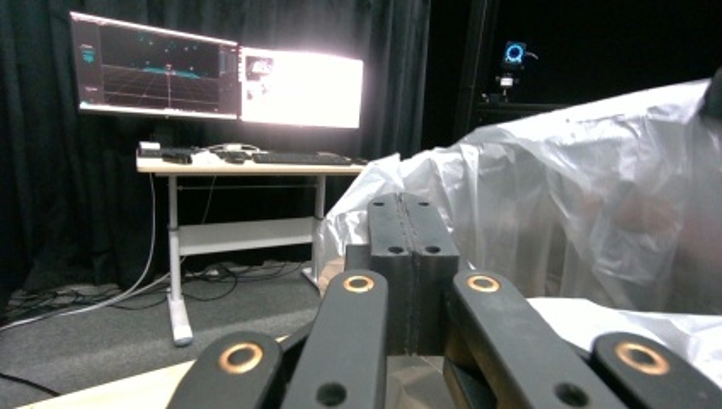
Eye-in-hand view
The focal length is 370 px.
The white desk at (239, 171) vs the keyboard at (298, 157): is the first one farther from the camera? -> Nope.
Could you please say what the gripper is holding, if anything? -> The gripper doesn't appear to be holding anything, as its jaws are closed together.
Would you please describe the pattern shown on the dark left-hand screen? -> It shows a grid of thin lines with some small teal marks above it.
What's the camera depth reading for pixel (375, 132)? Give it in m. Round it. -> 2.4 meters.
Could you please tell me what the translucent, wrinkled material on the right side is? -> It looks like a sheet of clear plastic draped over something.
Camera distance of pixel (411, 94)? Give it in m. Round it. -> 2.5 meters.
